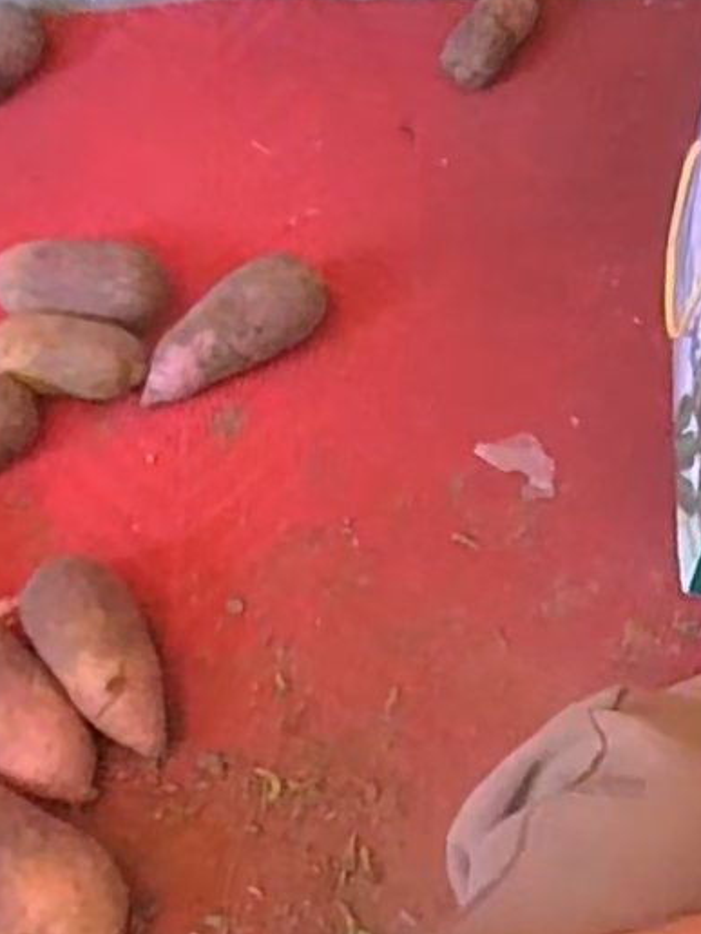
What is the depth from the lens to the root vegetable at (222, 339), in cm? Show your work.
Edge pixels: (141, 390), (329, 296)
Physical span across the view ≈ 18.1 cm
Span in pixels = √((329 − 141)² + (390 − 296)²) = 210 px
Focal length ≈ 1080 px
Distance from the camera = focal length × physical span / span in pixels = 1080 × 18.1 / 210 = 93.1 cm
